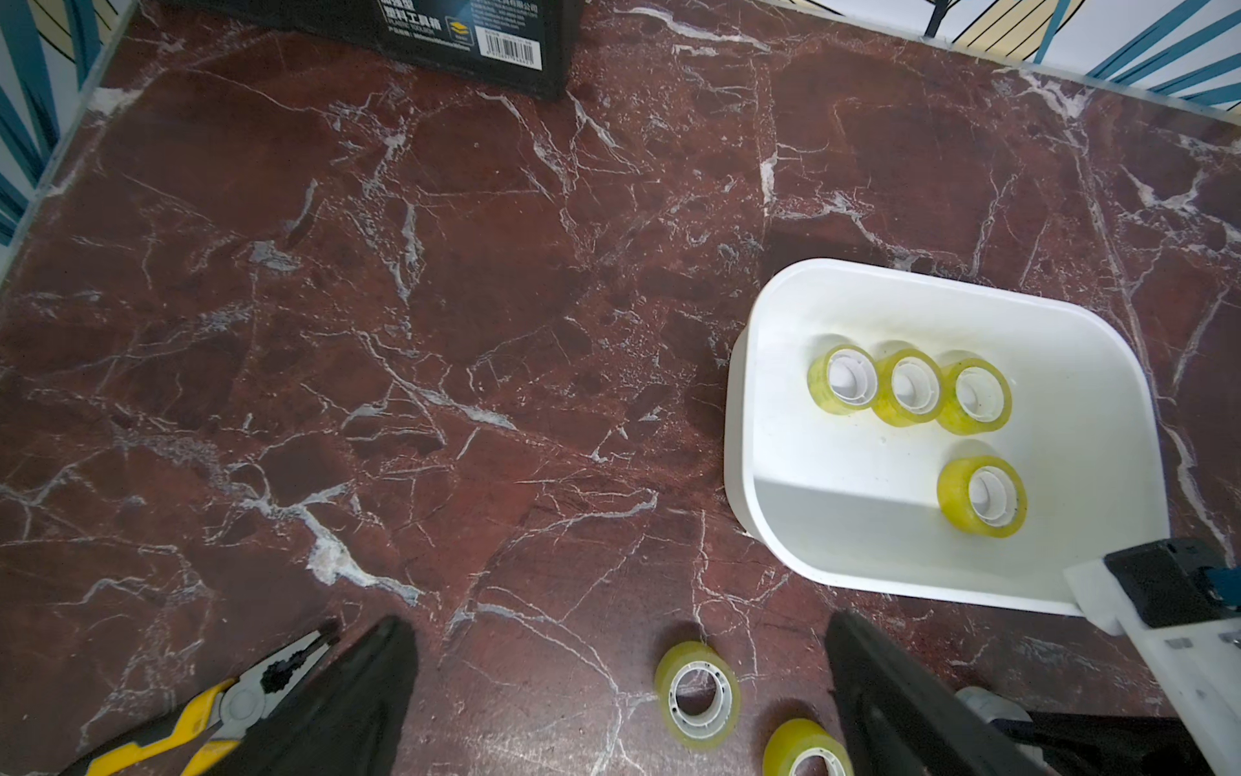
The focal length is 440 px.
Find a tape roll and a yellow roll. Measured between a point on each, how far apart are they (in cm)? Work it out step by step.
Tape roll: at (700, 731), depth ≈ 23.9 cm
Yellow roll: at (976, 410), depth ≈ 29.6 cm
Difference in the image plane ≈ 25.6 cm
Depth difference = 29.6 − 23.9 = 5.7 cm
Total distance = √(difference in the image plane² + depth difference²) = √(25.6² + 5.7²) = 26.2 cm
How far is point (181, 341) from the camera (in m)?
0.26
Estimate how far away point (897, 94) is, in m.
0.37
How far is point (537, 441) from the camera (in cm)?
27.4
